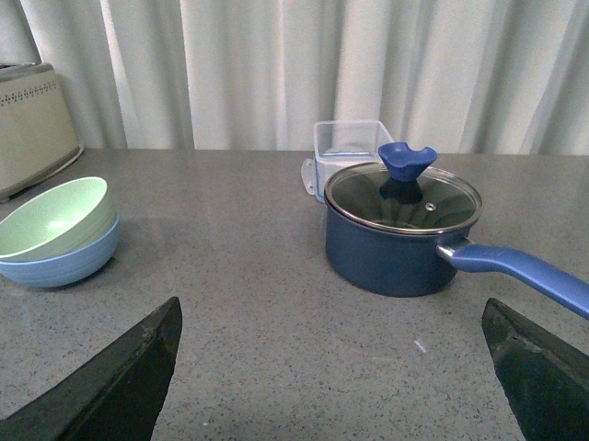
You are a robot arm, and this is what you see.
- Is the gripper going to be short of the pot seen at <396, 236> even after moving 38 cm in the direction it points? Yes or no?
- No.
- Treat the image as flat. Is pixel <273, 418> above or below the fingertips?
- Below.
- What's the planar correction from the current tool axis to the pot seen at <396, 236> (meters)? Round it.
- Right: 0.09 m; down: 0.11 m.
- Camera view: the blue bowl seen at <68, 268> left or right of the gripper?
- Left.
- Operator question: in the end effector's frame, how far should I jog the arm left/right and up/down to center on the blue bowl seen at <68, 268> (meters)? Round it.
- Left: 0.24 m; down: 0.16 m.
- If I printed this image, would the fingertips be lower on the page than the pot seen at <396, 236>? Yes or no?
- Yes.
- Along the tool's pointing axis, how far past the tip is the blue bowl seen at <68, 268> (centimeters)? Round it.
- 23 cm.
